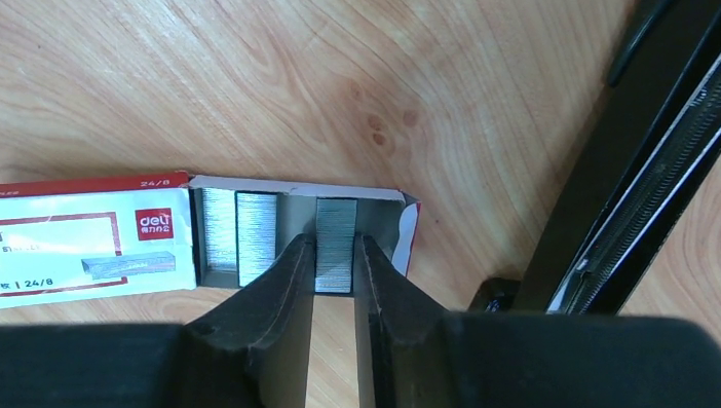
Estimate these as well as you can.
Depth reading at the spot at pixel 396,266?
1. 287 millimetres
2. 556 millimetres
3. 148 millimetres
3. 148 millimetres

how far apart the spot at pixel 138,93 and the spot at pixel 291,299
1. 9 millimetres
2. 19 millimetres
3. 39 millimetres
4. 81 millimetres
4. 81 millimetres

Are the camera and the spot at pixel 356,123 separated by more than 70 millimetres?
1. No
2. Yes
2. Yes

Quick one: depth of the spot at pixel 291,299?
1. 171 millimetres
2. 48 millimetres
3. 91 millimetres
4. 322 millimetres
3. 91 millimetres

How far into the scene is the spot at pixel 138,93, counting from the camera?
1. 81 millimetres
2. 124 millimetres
2. 124 millimetres

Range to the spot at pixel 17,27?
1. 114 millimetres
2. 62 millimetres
1. 114 millimetres

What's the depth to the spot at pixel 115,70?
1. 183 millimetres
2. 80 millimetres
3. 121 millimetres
3. 121 millimetres

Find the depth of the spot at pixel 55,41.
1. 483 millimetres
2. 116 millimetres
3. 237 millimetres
2. 116 millimetres

